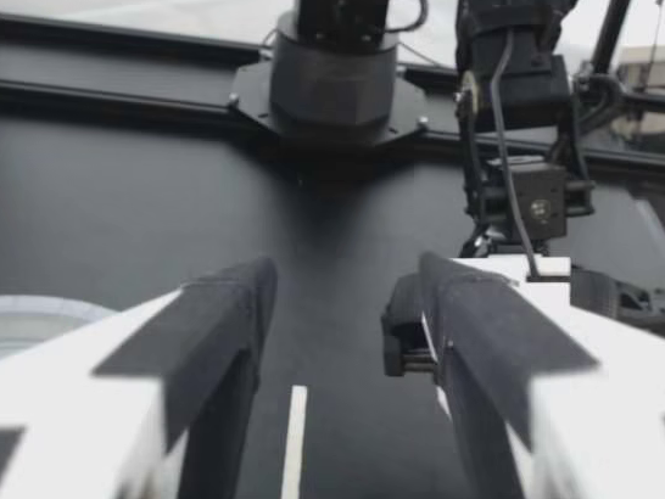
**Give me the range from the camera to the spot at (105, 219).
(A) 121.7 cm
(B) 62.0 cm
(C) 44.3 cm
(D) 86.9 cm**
B

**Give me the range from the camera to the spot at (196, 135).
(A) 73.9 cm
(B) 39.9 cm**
A

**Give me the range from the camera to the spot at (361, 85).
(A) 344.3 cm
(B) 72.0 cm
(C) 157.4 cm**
B

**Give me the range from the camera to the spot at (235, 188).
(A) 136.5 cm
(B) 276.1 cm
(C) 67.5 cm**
C

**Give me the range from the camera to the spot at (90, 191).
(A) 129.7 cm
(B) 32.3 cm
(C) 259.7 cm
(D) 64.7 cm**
D

